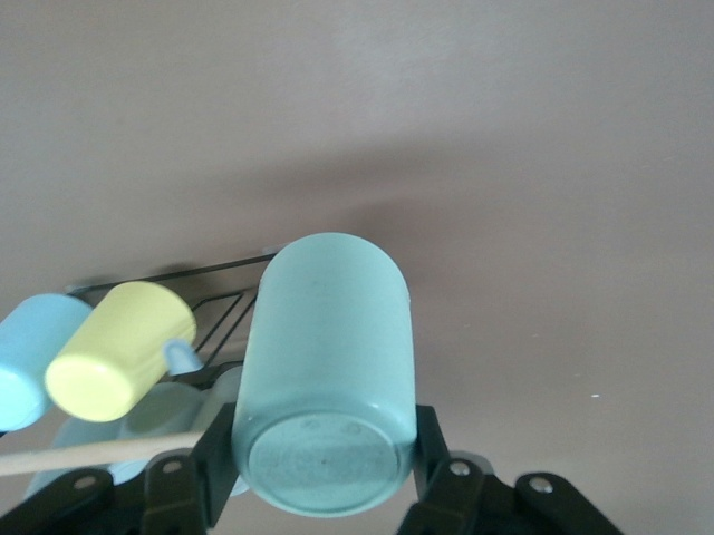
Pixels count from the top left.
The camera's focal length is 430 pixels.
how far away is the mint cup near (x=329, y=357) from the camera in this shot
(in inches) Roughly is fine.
5 inches

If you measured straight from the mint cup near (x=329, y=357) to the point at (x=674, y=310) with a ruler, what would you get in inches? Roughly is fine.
17 inches

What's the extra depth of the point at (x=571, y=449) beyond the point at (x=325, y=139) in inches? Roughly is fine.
4 inches

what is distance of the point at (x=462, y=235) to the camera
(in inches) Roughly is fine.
16 inches

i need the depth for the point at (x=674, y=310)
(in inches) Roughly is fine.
16 inches

